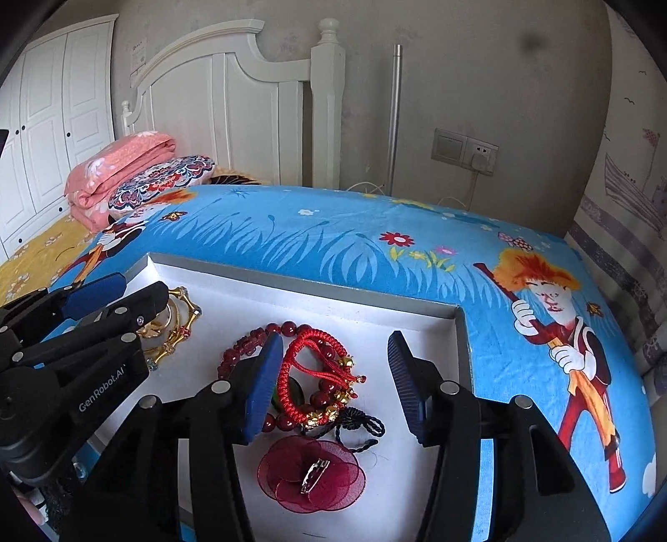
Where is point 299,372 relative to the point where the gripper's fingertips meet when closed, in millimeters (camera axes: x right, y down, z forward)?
(-24, 26, 28)

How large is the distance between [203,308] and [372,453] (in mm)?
167

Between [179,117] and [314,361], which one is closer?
[314,361]

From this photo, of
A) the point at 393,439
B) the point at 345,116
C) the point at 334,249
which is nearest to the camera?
the point at 393,439

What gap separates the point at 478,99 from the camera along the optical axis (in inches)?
17.91

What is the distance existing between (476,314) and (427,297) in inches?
1.89

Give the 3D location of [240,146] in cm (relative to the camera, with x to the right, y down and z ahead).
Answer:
(-33.8, -45.8, 79.1)

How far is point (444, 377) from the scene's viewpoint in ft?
0.490

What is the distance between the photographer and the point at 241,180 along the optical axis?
28.91 inches

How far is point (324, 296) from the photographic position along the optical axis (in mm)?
187

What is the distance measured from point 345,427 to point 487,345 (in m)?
0.132

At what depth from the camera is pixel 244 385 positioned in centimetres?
7.8

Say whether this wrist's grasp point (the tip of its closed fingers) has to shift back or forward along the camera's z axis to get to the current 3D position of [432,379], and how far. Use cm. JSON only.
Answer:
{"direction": "back", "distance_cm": 4.7}

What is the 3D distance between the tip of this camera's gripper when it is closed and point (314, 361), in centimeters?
4.3

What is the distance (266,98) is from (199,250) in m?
0.647

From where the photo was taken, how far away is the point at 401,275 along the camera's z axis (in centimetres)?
24.3

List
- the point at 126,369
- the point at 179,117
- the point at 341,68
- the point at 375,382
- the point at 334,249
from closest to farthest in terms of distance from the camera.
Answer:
the point at 126,369 < the point at 375,382 < the point at 334,249 < the point at 341,68 < the point at 179,117

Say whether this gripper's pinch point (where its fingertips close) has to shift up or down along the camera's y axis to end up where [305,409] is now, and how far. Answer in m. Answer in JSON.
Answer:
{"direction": "down", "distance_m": 0.034}

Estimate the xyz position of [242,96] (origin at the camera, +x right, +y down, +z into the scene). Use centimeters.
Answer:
(-31.1, -59.9, 66.7)

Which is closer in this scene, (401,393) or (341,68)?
(401,393)

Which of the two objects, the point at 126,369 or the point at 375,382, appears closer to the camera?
the point at 126,369

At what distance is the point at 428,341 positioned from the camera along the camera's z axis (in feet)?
0.575

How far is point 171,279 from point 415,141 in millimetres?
647

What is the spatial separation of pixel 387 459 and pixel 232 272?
0.574 feet

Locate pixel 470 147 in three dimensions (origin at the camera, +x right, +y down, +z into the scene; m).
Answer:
(0.350, -0.331, 0.538)

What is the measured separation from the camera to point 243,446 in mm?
116

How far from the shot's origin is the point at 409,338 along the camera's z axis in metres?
0.179
